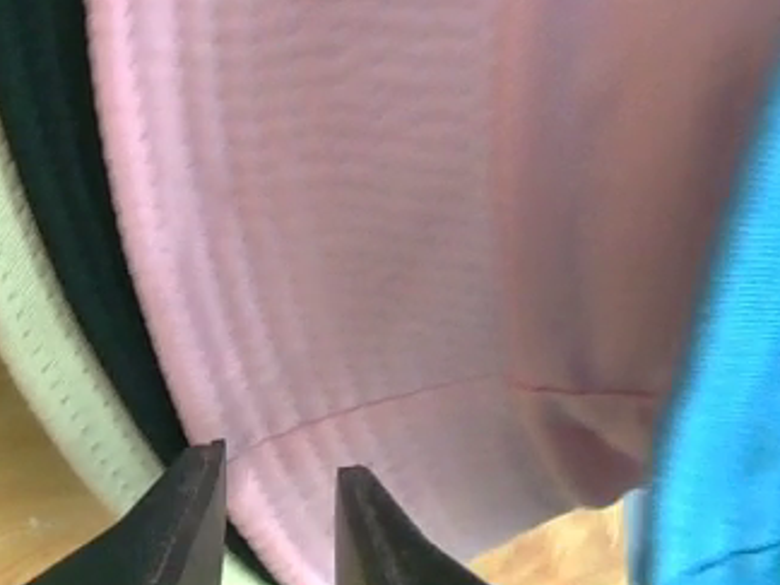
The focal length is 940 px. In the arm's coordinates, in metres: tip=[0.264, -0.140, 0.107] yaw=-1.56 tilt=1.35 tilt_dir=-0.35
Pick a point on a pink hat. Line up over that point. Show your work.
Pink hat: pixel (420, 25)
Spot straight below the gripper: (277, 476)
Gap right in the image ≈ -0.019 m (measured parallel to the ground, though from here the point appears right of the landing spot)
Gap up in the image ≈ 0.057 m
Image right, in the arm's axes = (cos(yaw), sin(yaw)) = (cos(-1.56), sin(-1.56)) = (0.011, -1.000)
Image up, in the arm's axes = (-sin(yaw), cos(yaw)) = (1.000, 0.011)
Move = gap right * image right + gap up * image up = -0.019 * (0.011, -1.000) + 0.057 * (1.000, 0.011) = (0.057, 0.020) m
New position = tip + move = (0.264, -0.140) + (0.057, 0.020) = (0.321, -0.120) m
Distance to move = sqrt(0.057^2 + 0.020^2) = 0.060 m
Lined up before moving (within 0.02 m)? 0.060 >= 0.02, so no
